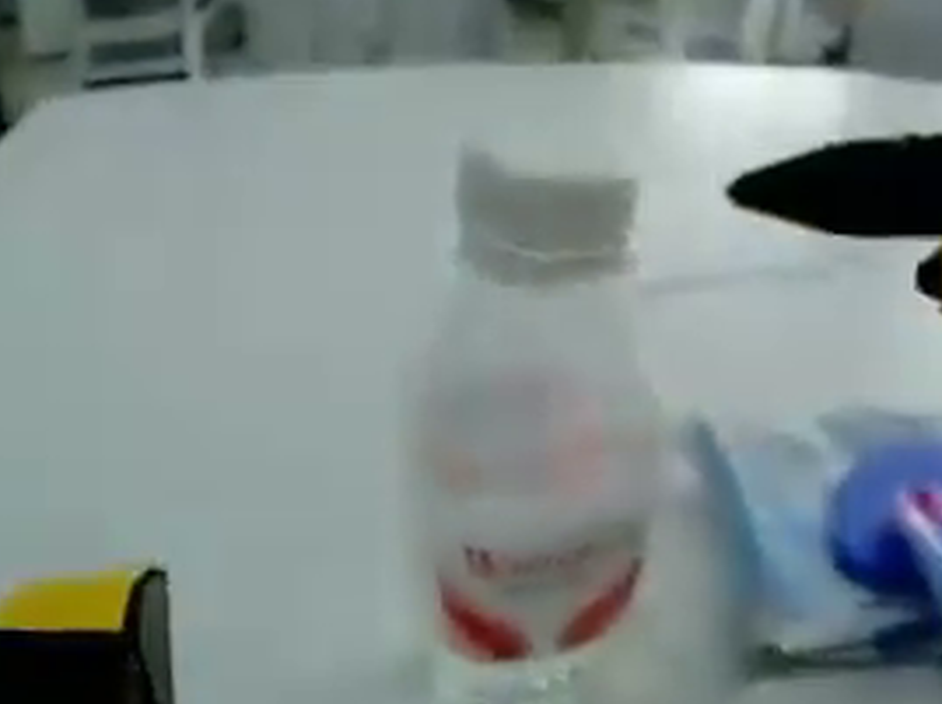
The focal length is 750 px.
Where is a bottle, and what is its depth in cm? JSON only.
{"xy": [534, 411], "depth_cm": 13.4}
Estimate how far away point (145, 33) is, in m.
2.119
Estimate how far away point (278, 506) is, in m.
0.270
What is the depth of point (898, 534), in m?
0.263
